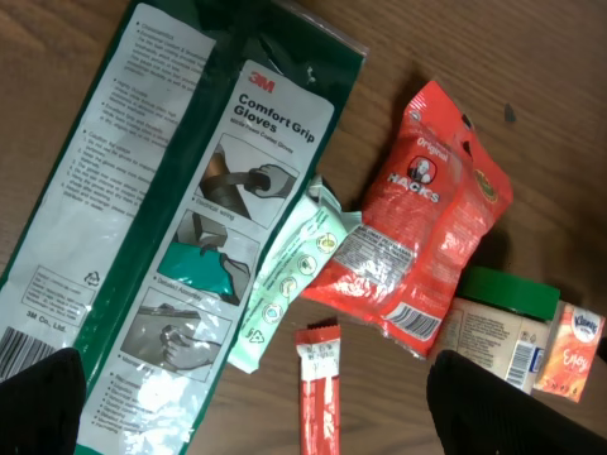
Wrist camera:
Viewed upside down, would the red packet near (316, 340) look lower in the photo than the green-and-white packet near (316, 228)?

no

If the gripper's shell got scuffed by the red packet near (316, 340), which side, left or right in the camera's view, would the scuff least likely be on?

left

Shifting the gripper to the camera's left: is that moving closer to the red packet near (316, 340)?

no

